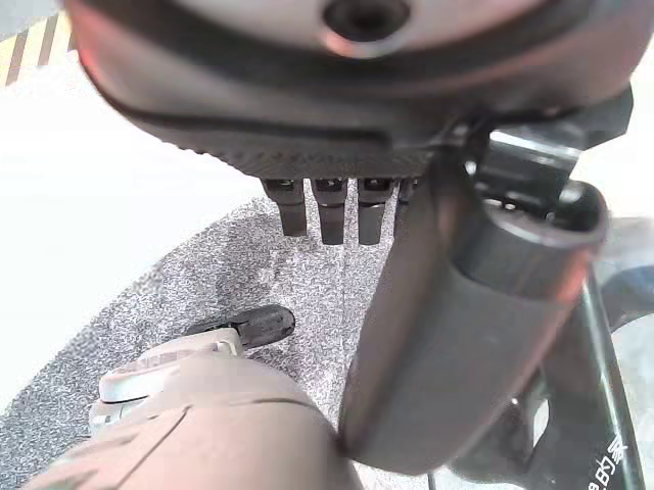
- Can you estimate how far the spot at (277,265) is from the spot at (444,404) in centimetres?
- 53.2 cm
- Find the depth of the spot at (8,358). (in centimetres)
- 47.6 cm
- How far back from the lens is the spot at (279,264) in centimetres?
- 57.9 cm
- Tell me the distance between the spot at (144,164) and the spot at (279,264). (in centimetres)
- 28.8 cm
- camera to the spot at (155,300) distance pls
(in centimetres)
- 52.8 cm
